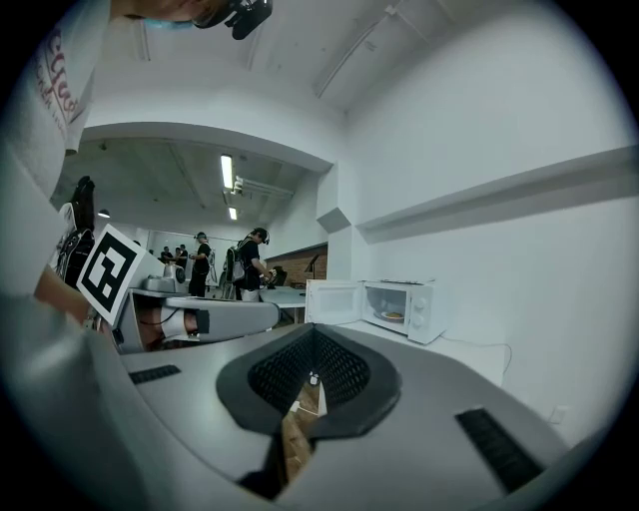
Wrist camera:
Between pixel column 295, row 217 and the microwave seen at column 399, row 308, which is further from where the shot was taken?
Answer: Pixel column 295, row 217.
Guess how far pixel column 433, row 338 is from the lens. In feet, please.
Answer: 1.7 ft.
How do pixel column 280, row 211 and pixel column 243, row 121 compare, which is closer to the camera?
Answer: Pixel column 243, row 121.
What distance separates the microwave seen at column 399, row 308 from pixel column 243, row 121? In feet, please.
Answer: 6.5 ft.
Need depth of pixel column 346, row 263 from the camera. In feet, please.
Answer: 4.3 ft.
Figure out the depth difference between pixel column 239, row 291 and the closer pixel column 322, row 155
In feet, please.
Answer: 1.1 ft.
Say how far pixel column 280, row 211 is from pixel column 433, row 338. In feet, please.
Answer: 14.8 ft.
